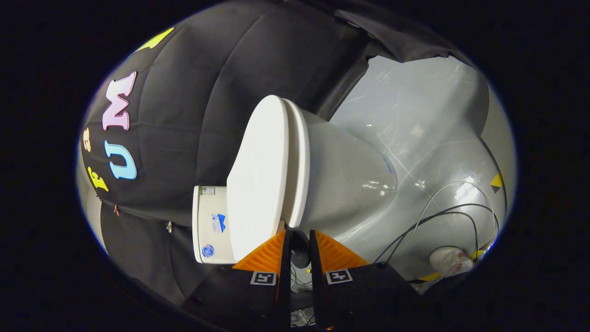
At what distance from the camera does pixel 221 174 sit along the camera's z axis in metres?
0.820

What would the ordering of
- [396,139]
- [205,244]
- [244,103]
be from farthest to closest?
[244,103]
[396,139]
[205,244]

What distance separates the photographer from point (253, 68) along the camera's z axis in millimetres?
447

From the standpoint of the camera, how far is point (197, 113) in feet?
1.646

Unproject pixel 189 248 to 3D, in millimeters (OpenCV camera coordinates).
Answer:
(-893, 727, 845)

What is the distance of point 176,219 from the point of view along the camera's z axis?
0.959 meters

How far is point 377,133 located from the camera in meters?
0.547

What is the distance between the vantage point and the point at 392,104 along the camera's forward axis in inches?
19.38

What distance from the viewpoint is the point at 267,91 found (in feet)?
1.838

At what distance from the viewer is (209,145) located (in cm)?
64.9

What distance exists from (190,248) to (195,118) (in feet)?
3.734

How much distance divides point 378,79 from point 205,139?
3.030 feet

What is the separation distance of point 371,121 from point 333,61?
0.389 m

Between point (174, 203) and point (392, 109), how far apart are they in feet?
4.844

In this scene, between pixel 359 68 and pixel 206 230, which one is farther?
pixel 359 68

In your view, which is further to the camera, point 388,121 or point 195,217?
point 388,121

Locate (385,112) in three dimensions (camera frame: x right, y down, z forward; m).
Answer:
(0.374, -0.294, 0.522)

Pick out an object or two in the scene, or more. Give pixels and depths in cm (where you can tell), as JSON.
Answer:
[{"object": "black cloth wall", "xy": [193, 115], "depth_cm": 50.0}, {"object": "glossy grey floor", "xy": [414, 152], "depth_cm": 39.0}, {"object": "white toilet lid", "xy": [258, 179]}]
